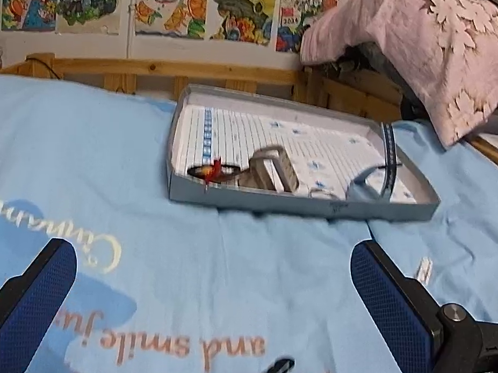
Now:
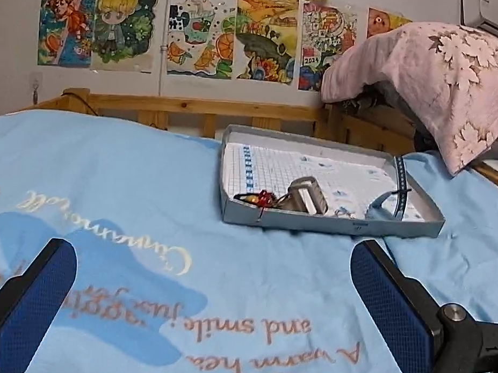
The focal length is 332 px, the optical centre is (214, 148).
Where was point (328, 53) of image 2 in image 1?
[308, 13]
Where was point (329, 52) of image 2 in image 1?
[309, 12]
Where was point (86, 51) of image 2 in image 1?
[50, 14]
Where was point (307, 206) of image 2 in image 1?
[272, 182]
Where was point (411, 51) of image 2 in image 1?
[400, 10]
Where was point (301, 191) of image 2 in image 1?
[266, 163]
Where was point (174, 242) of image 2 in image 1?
[104, 228]
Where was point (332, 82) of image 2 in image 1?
[312, 43]
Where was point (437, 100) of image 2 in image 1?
[428, 64]
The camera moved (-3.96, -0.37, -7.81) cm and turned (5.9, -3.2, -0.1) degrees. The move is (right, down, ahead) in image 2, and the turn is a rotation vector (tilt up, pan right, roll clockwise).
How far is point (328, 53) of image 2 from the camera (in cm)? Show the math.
In image 1: (308, 13)
Lens distortion: too large to triangulate
Depth ≈ 131.4 cm
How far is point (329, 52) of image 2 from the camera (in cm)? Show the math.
In image 1: (309, 12)
Lens distortion: too large to triangulate
Depth ≈ 131.3 cm
